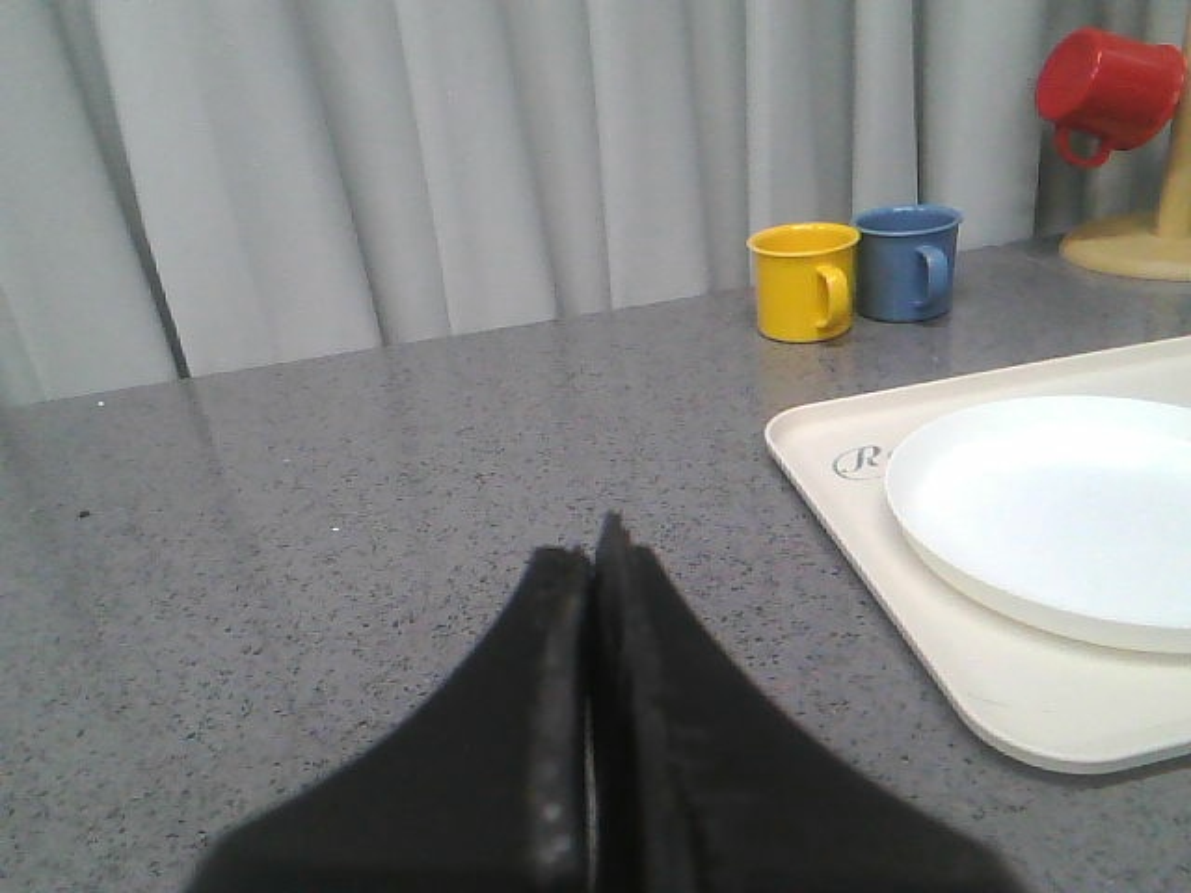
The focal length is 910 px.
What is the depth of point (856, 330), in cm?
65.8
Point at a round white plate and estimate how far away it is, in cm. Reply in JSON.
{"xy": [1044, 503], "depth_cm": 42.2}
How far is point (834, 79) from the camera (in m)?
0.730
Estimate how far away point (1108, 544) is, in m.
0.390
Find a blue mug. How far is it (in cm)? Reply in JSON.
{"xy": [907, 246], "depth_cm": 62.9}
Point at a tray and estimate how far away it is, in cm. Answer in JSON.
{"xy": [1069, 706], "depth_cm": 31.7}
